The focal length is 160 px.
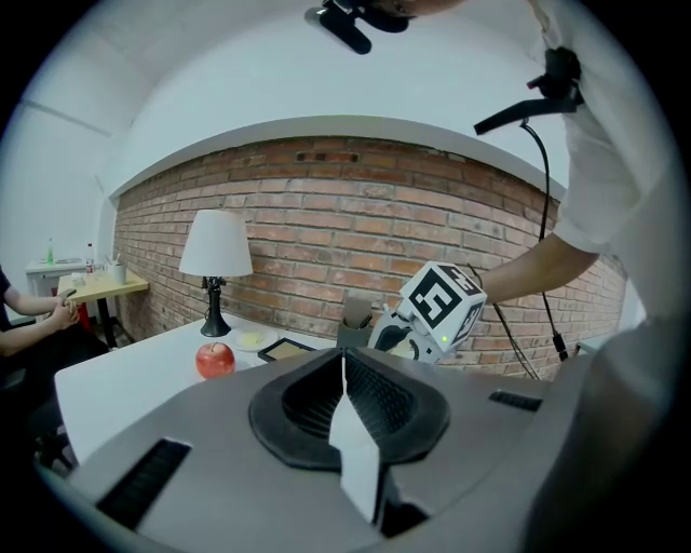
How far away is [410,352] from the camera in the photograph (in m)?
0.210

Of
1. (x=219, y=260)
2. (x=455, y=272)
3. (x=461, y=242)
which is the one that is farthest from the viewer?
(x=461, y=242)

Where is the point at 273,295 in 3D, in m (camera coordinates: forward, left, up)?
(0.531, 0.238, -0.078)

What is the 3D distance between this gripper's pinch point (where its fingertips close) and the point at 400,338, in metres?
0.168

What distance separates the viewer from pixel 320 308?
20.28 inches

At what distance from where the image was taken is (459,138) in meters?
0.328

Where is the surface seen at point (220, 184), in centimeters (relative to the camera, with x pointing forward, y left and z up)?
(53.5, 51.1, 37.2)

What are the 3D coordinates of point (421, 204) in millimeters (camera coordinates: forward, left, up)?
(465, -250, 217)

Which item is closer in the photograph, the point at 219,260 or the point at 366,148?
the point at 219,260

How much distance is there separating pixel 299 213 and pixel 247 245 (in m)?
0.194

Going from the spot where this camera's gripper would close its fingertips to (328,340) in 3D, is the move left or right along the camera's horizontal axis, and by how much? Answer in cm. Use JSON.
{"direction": "left", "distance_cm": 5.5}

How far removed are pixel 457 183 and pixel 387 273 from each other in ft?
1.314

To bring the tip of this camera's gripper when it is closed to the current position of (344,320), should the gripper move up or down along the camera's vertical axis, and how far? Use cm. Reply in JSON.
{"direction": "down", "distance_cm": 8.7}

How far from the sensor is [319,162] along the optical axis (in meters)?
0.492

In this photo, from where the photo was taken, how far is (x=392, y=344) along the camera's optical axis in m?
0.253

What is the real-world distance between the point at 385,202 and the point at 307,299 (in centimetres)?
40.1

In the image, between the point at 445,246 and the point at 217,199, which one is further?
the point at 217,199

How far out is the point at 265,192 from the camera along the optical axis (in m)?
0.519

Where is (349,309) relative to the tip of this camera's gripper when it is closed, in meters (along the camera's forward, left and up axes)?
(0.369, -0.011, -0.057)

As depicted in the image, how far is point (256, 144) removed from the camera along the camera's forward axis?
1.667ft

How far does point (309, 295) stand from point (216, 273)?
0.908 feet

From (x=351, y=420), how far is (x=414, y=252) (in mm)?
457

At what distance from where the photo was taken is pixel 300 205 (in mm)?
507

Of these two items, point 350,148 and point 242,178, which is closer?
point 350,148

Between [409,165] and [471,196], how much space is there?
0.776 feet

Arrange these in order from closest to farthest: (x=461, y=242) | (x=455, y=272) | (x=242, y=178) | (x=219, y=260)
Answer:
1. (x=455, y=272)
2. (x=219, y=260)
3. (x=461, y=242)
4. (x=242, y=178)

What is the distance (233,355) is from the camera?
0.887 ft
